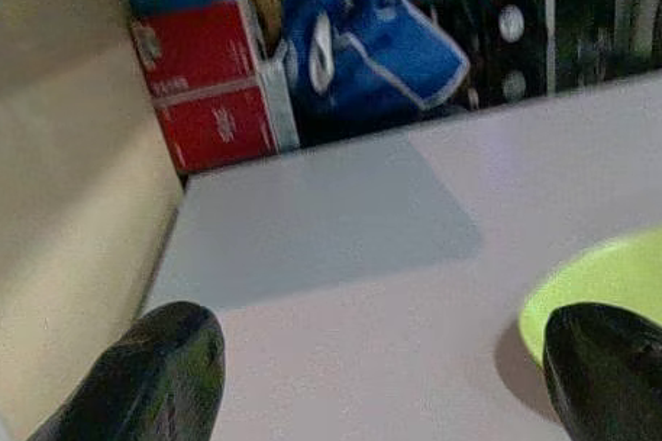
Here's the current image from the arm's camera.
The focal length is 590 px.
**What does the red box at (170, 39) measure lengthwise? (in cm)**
15.1 centimetres

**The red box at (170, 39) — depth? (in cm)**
77.1 centimetres

